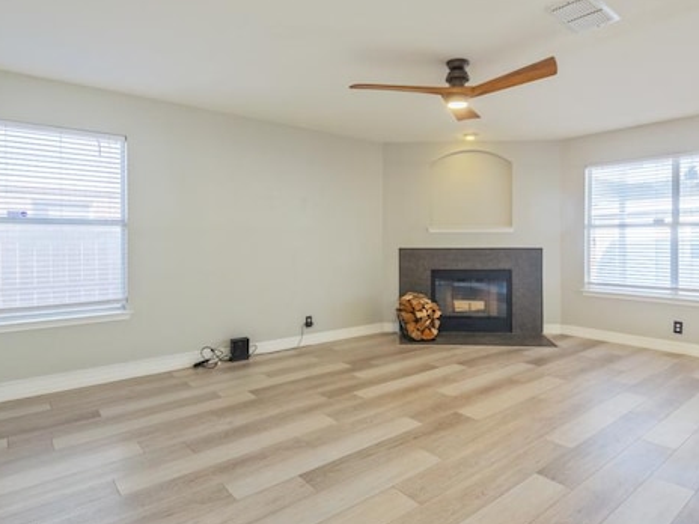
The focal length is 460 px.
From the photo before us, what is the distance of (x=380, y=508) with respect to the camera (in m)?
2.06

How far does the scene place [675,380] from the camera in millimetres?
3579

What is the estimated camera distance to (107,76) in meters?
3.51

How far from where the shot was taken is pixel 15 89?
3540 mm

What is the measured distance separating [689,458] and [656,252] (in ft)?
9.60

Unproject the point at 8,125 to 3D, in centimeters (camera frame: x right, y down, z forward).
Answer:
(-249, -102, 355)

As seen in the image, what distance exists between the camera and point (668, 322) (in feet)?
14.7

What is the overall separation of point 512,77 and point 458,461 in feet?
7.28

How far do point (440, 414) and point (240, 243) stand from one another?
2.62 m

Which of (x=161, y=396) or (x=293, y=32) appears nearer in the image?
(x=293, y=32)

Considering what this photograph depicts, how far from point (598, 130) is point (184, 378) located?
487 centimetres

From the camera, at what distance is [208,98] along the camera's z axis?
402cm

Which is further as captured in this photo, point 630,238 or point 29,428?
point 630,238

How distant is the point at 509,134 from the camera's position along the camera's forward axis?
16.5ft

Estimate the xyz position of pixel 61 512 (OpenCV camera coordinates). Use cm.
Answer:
(-124, 108, 216)

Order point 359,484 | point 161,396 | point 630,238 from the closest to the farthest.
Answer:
point 359,484 < point 161,396 < point 630,238

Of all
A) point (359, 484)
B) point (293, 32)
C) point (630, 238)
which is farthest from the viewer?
point (630, 238)

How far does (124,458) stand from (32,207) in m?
2.16

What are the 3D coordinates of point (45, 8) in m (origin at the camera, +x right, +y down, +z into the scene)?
(-1.59, -1.35, 2.50)

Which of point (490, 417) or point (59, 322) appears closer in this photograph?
point (490, 417)

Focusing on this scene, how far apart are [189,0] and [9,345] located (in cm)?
284

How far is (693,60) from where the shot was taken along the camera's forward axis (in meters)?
2.84

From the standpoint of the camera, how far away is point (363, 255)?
5.59m
